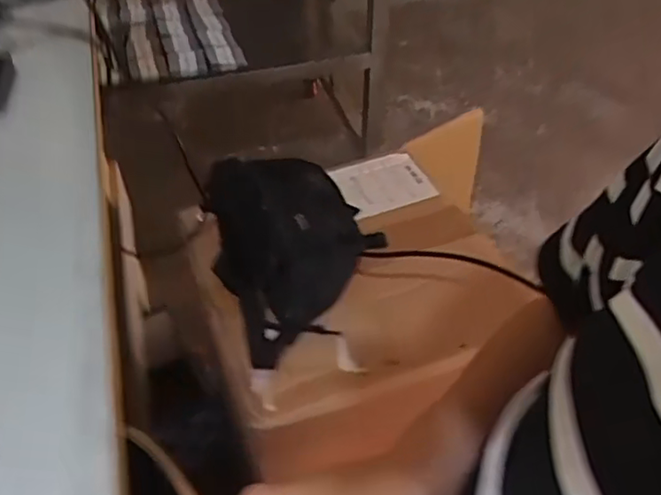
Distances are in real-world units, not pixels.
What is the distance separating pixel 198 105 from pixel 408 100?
2.424 ft

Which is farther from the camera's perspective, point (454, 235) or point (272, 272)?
point (454, 235)

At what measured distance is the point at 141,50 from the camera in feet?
4.557

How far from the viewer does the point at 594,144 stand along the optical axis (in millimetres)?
1728

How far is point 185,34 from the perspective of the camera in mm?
1536

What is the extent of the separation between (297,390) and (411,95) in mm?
1464

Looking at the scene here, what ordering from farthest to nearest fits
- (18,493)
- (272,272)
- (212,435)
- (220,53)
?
(220,53), (212,435), (272,272), (18,493)

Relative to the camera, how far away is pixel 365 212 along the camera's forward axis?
31.27 inches

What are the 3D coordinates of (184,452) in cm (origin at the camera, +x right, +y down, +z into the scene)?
(-23.0, 32.3, 96.3)

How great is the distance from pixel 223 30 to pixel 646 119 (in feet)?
4.017

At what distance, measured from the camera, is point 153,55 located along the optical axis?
4.677 ft

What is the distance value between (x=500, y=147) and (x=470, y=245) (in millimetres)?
878

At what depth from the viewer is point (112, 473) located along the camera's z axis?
0.298 metres

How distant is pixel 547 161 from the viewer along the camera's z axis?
5.475 feet

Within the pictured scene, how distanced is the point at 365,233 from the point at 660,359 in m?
0.542

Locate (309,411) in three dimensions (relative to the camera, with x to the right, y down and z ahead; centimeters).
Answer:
(-2.0, 15.9, 59.9)

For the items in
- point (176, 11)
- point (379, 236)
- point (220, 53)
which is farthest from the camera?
point (176, 11)

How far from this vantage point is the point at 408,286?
2.334 feet

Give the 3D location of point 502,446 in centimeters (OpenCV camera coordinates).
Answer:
(8.1, 9.4, 29.4)

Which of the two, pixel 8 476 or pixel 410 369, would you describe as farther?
pixel 410 369

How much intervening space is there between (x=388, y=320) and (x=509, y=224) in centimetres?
97.5

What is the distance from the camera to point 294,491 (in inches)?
10.94

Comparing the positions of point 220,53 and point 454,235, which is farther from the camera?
point 220,53
